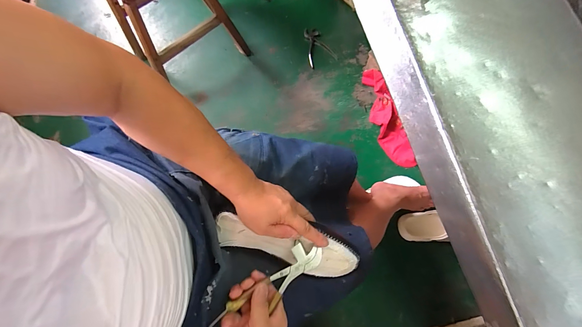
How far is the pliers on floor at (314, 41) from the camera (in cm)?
115.8
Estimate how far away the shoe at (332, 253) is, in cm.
43.5
